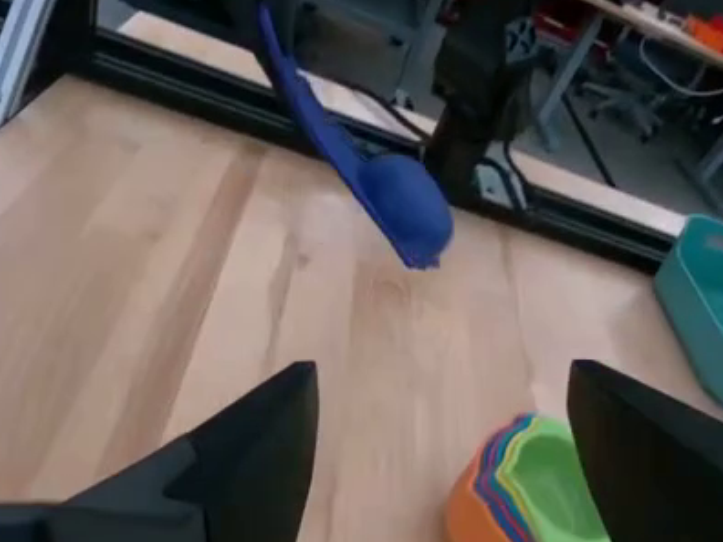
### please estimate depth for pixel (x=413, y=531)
The z-distance from the camera to pixel (x=413, y=531) is 0.303 meters.

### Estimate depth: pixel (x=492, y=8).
The estimated depth of pixel (x=492, y=8) from the camera is 0.476 meters.

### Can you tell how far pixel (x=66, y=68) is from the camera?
Looking through the camera, pixel (x=66, y=68) is about 0.505 meters away.

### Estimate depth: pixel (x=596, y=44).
Pixel (x=596, y=44) appears at a camera distance of 3.279 meters.

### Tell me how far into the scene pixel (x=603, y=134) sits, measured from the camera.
The range from the camera to pixel (x=603, y=134) is 3.429 meters.

